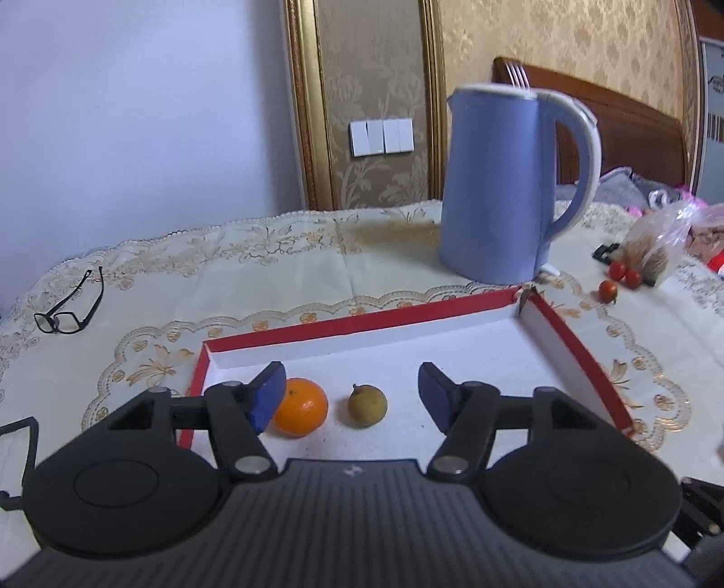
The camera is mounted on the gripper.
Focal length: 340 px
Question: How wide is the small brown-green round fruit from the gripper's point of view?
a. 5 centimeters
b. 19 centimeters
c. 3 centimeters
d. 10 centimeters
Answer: c

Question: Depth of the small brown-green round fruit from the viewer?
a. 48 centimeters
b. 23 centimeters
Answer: b

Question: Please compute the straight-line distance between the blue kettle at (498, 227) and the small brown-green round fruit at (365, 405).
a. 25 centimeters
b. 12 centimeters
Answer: a

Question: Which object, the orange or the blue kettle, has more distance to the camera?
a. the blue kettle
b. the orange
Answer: a

